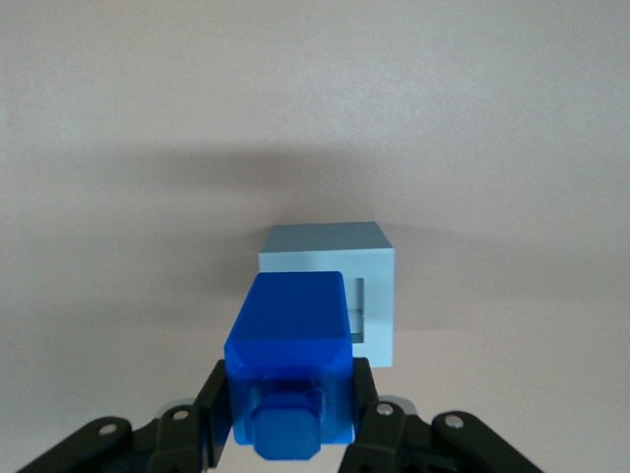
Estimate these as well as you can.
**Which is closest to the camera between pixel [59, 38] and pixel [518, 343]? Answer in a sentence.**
Depth-wise, of pixel [59, 38] and pixel [518, 343], the nearer is pixel [59, 38].

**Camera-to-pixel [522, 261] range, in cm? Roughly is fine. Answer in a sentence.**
From the look of it, pixel [522, 261] is 34 centimeters from the camera.

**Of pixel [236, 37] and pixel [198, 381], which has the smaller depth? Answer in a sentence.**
Checking pixel [236, 37] against pixel [198, 381], the one with less depth is pixel [236, 37].

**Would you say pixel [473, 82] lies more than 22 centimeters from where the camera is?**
Yes.

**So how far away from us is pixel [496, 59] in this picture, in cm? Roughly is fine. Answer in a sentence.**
The distance between the lens and pixel [496, 59] is 30 centimeters.

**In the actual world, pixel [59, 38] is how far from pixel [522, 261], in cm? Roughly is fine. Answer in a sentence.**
The distance from pixel [59, 38] to pixel [522, 261] is 42 centimeters.

